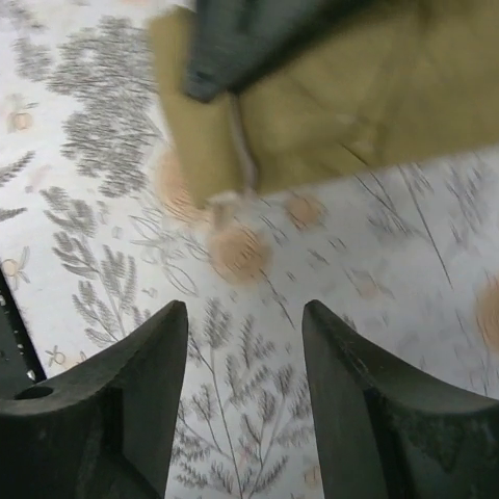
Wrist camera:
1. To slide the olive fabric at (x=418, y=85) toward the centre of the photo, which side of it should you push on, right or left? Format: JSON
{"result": "right"}
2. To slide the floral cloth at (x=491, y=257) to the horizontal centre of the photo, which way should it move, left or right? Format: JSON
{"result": "left"}
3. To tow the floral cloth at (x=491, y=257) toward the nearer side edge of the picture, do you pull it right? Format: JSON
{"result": "yes"}
